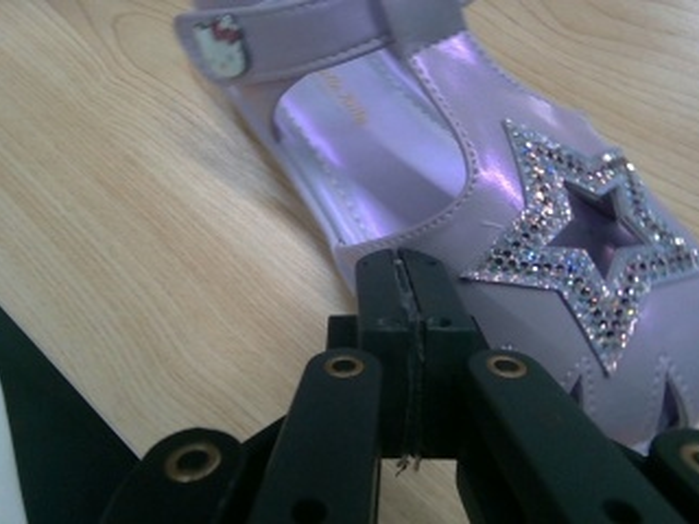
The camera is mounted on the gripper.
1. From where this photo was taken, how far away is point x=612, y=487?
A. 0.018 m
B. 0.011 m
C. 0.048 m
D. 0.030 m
C
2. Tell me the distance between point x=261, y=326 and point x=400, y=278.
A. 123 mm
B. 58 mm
B
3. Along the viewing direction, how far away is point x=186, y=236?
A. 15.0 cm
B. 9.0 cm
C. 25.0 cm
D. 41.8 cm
A
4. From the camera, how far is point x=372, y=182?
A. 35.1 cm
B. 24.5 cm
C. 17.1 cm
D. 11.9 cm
D
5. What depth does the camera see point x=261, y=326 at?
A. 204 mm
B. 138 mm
B
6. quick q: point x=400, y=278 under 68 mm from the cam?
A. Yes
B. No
B
